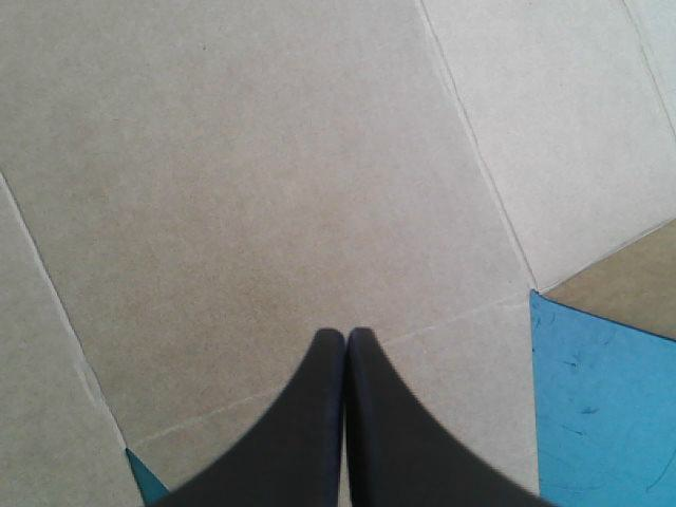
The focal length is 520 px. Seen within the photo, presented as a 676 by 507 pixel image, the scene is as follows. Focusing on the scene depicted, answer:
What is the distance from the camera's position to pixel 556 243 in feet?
0.77

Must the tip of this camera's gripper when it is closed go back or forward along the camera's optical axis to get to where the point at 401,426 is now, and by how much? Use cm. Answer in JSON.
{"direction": "back", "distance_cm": 4.3}

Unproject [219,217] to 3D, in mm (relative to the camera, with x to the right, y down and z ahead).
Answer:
(-49, -5, 219)

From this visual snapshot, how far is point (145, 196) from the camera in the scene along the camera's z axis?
0.22 metres

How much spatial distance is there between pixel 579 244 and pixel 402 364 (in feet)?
0.31

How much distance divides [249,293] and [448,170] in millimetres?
101

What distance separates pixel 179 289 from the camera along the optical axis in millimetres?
218

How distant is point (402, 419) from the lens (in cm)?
8.1

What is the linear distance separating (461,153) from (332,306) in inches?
3.44

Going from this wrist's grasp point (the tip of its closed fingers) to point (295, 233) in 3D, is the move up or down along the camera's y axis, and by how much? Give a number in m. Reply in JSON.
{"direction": "up", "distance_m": 0.030}

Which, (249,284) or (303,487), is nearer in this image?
(303,487)

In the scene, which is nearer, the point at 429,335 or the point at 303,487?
the point at 303,487

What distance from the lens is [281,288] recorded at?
0.729 feet

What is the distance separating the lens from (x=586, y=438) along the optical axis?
0.24 meters

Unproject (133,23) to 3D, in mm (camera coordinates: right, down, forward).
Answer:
(-83, -84, 215)

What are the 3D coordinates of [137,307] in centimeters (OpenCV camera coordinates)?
(-8.2, 3.3, 21.7)

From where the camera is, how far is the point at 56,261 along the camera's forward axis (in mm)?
213

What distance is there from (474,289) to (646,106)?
11.4 cm

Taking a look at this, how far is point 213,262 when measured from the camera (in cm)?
21.9

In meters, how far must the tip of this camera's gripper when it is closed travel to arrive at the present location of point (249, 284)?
0.11

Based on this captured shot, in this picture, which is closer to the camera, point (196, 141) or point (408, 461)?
point (408, 461)

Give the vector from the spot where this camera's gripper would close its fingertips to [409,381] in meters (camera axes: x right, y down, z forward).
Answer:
(0.030, 0.035, 0.106)

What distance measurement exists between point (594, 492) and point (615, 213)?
5.01 inches

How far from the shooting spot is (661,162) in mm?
238

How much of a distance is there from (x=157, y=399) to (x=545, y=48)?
0.739ft
